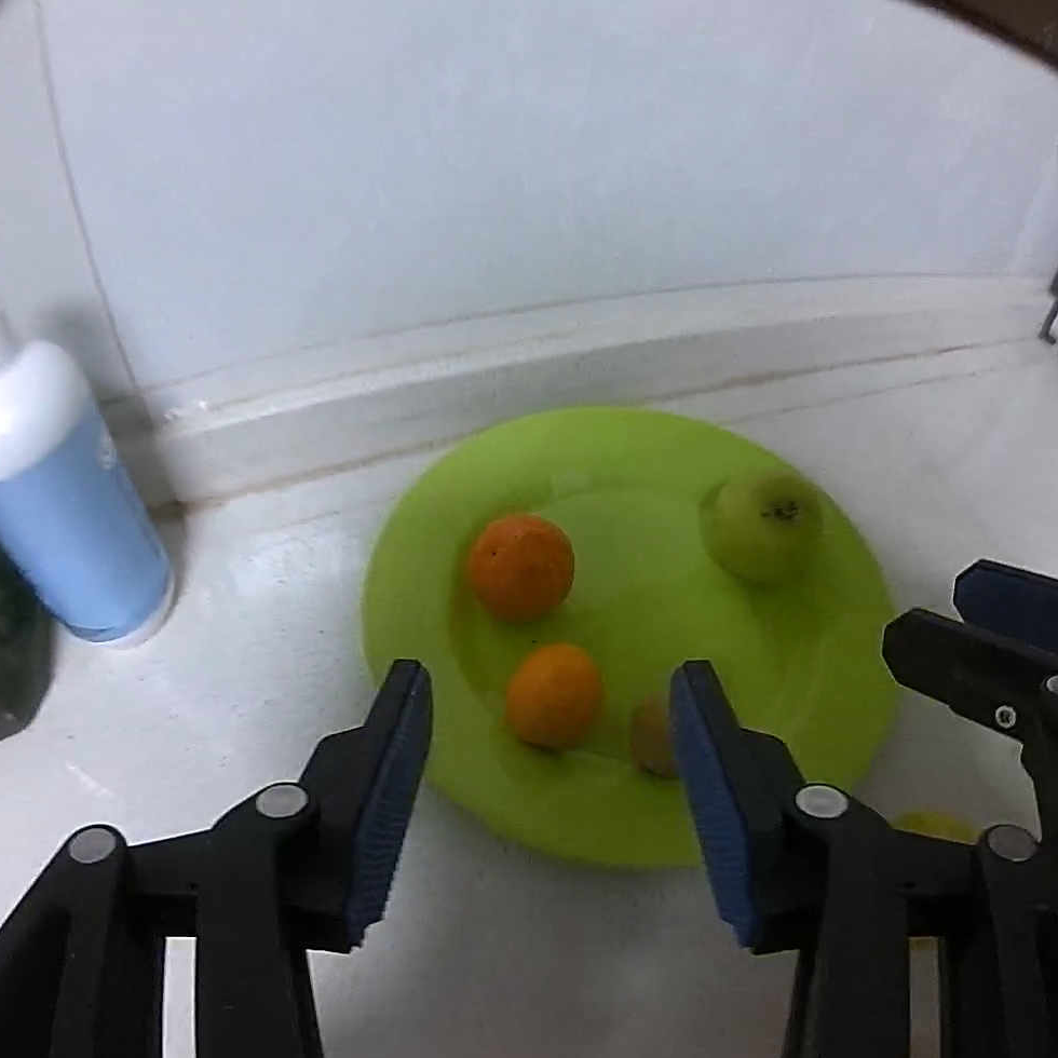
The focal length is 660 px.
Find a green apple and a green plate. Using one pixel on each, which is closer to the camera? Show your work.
Green apple: at (759, 523), depth ≈ 25.4 cm
Green plate: at (626, 479), depth ≈ 31.5 cm
Compare the depths: 25.4 < 31.5
Answer: green apple
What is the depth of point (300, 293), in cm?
26.1
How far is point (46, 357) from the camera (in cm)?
16.5
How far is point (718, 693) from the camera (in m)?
0.101
